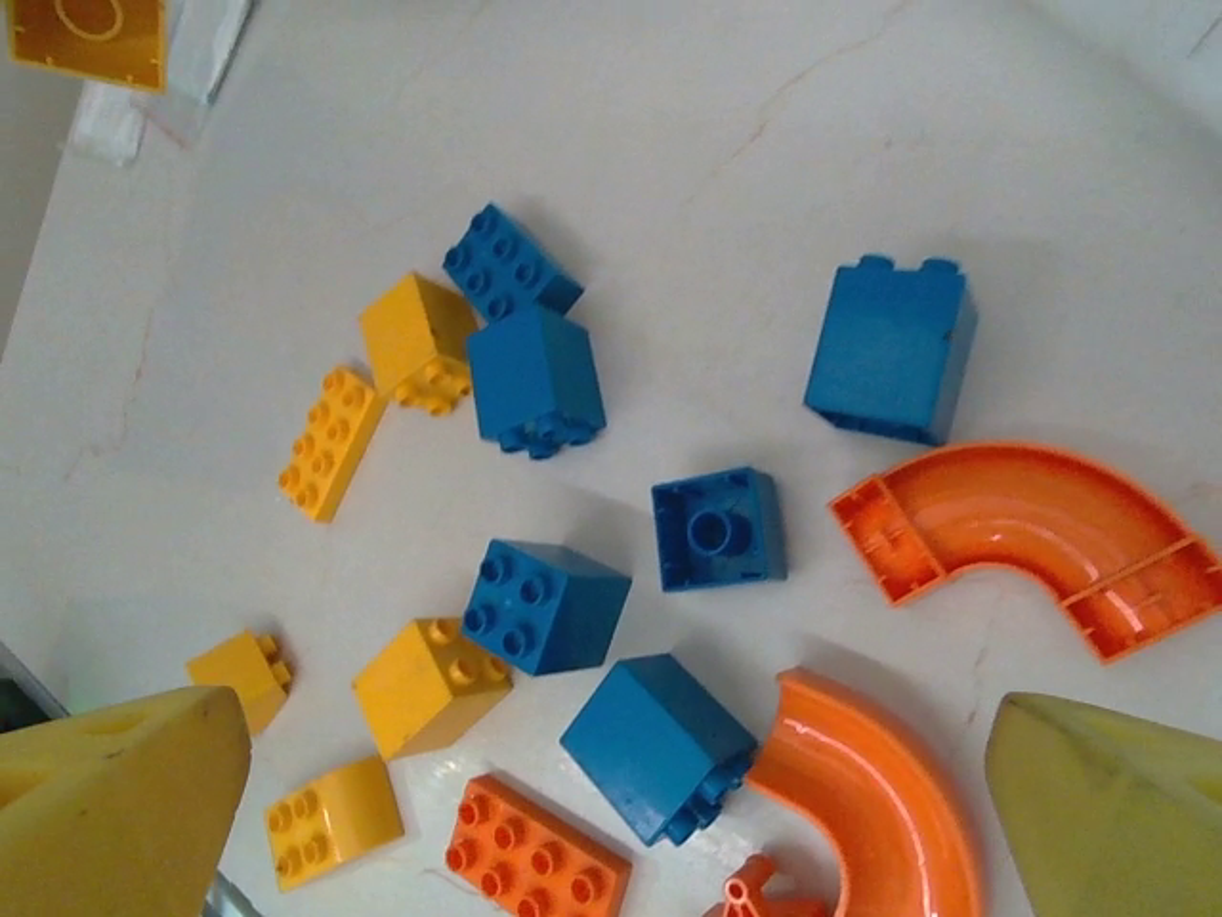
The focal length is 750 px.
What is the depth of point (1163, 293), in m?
0.183
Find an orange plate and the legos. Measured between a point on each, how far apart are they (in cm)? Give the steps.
Orange plate: pixel (535, 860), depth: about 23.7 cm
Legos: pixel (545, 604), depth: about 21.6 cm
Offset in the image plane: about 8.6 cm
Depth offset = 23.7 - 21.6 = 2.1 cm
Total distance = sqrt(offset in the image plane^2 + depth offset^2) = sqrt(8.6^2 + 2.1^2) = 8.9 cm
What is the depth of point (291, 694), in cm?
32.6
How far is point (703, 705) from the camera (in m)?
0.217
